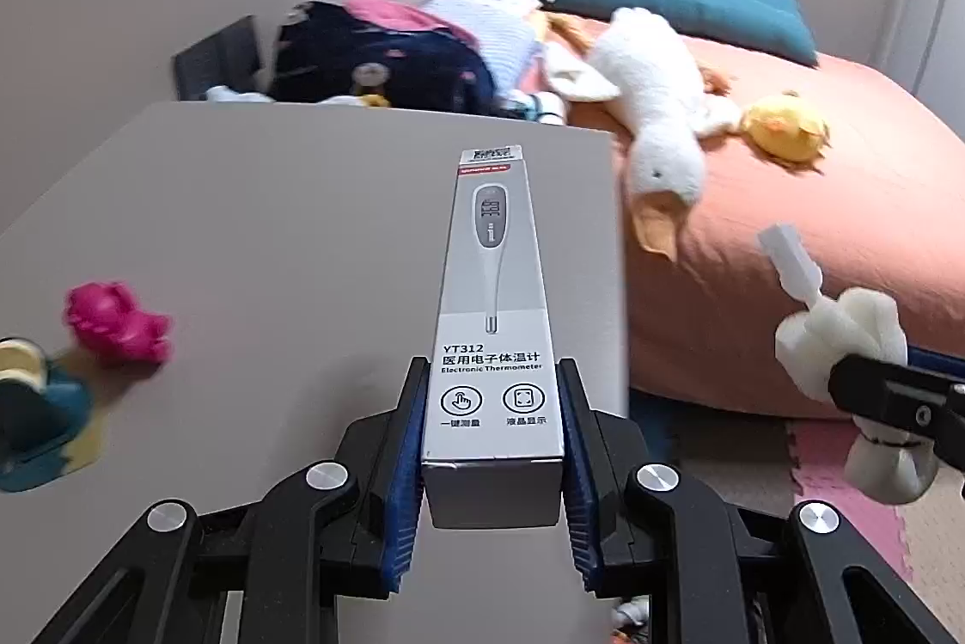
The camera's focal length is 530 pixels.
1cm of clearance, enough for the thermometer box? Return a boolean. false
Check which of the pink sheet at x=901, y=213 and the thermometer box is farther from the camera. Answer in a sentence. My answer is the pink sheet.
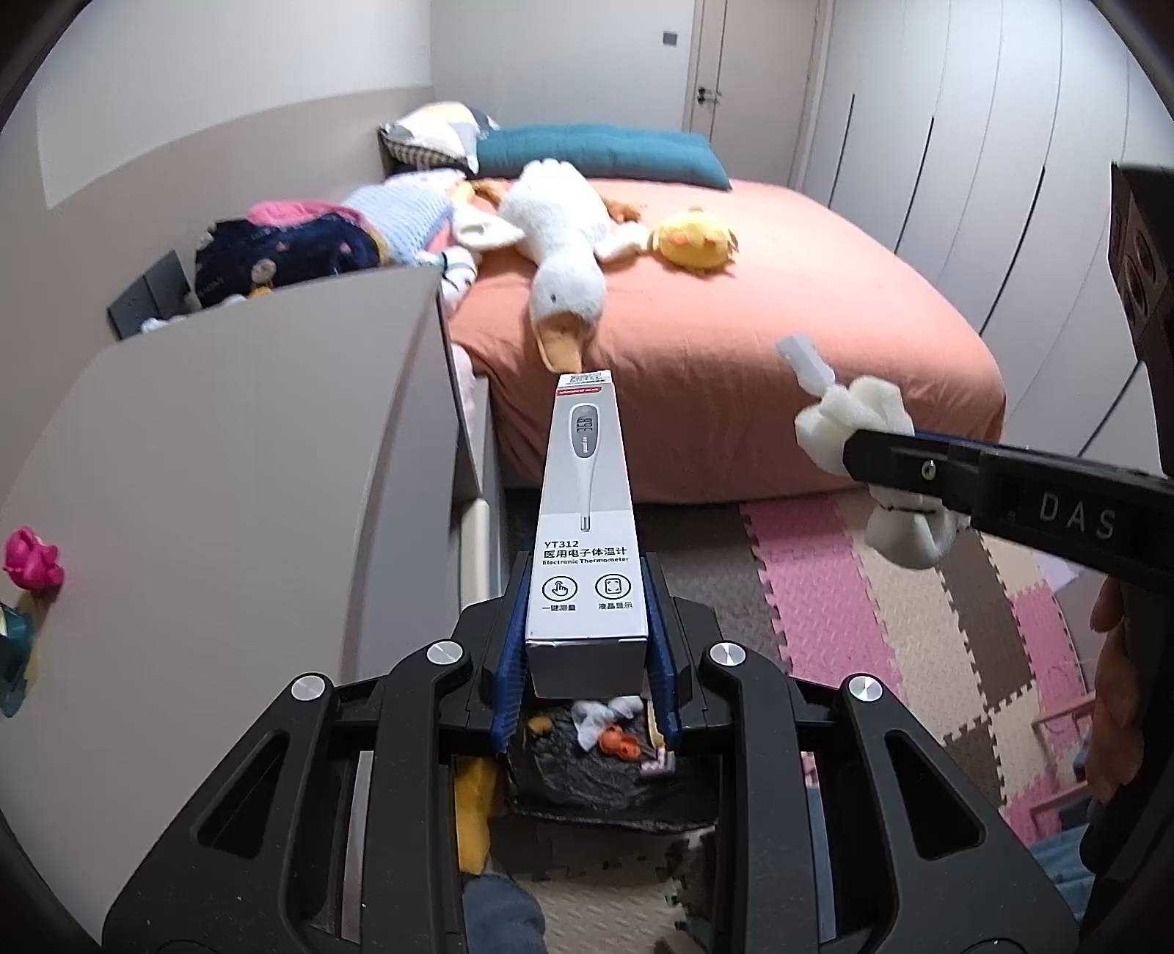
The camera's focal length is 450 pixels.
Check which of the pink sheet at x=711, y=402 and the thermometer box is farther from the camera. Answer in a sentence. My answer is the pink sheet.
